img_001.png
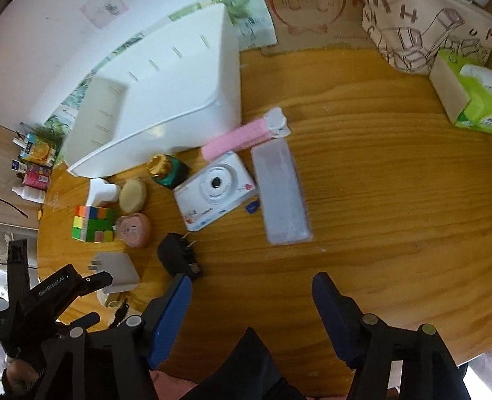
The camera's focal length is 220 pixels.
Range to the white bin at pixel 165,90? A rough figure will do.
341 millimetres.
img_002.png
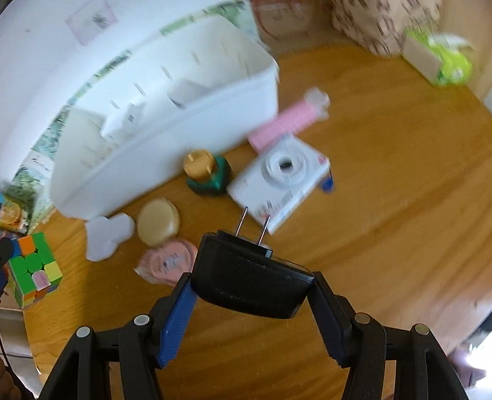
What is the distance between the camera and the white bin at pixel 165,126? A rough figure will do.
176 millimetres.
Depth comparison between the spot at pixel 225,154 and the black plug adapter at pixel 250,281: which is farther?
The spot at pixel 225,154.
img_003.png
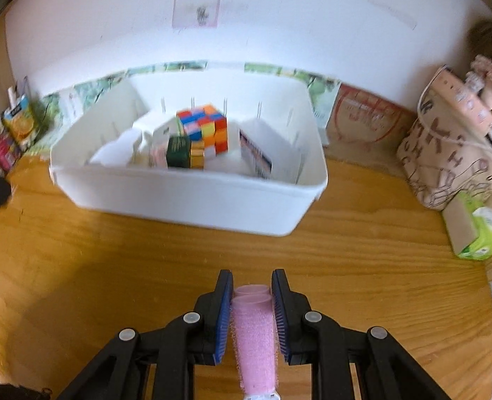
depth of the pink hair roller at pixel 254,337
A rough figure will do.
90 millimetres.
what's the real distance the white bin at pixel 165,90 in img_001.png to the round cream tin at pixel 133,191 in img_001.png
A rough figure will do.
194 millimetres.
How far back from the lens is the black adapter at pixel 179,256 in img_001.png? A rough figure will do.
228 millimetres.
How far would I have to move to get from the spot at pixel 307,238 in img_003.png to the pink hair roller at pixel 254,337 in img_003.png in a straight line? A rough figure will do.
154 millimetres.
